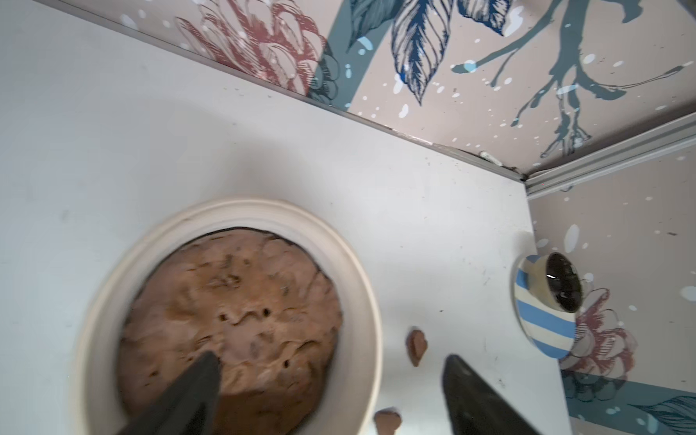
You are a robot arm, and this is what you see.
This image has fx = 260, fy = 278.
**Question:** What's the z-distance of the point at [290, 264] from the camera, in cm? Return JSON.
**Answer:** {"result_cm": 26.5}

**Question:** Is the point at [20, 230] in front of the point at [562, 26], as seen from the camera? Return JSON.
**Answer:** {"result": true}

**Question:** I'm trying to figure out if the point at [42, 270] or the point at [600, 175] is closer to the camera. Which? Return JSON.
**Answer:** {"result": "point at [42, 270]"}

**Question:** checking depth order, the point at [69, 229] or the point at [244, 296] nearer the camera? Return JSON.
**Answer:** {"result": "point at [244, 296]"}

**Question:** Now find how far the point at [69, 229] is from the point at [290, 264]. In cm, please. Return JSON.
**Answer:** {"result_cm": 25.0}

